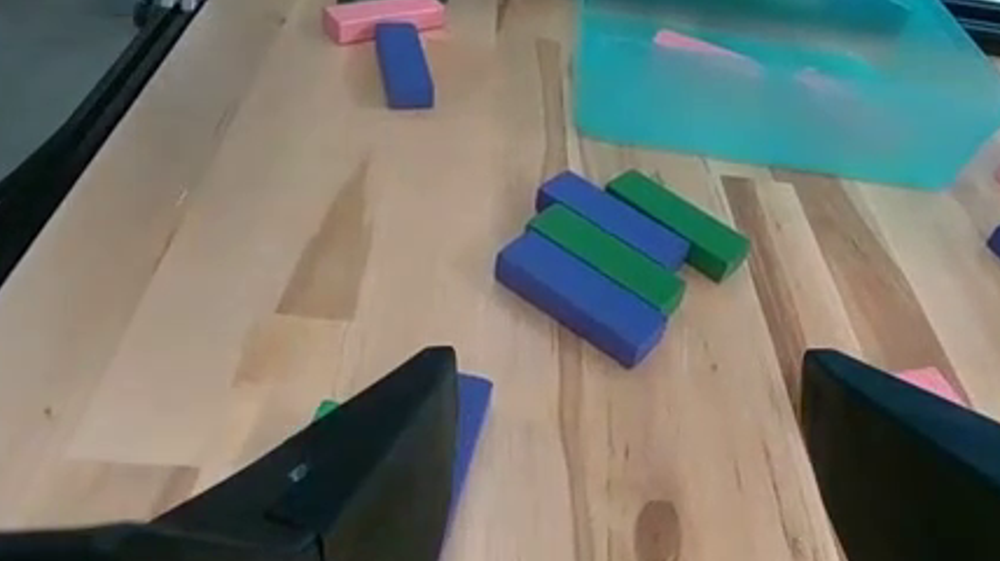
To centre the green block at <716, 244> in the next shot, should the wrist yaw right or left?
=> right
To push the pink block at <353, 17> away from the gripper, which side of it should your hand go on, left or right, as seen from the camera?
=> right
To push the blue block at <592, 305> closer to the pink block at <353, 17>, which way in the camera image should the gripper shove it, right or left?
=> left
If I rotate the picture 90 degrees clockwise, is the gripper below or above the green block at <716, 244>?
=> above
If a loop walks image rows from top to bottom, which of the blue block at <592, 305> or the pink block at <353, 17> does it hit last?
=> the blue block
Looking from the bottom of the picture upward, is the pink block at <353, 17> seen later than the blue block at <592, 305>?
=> yes
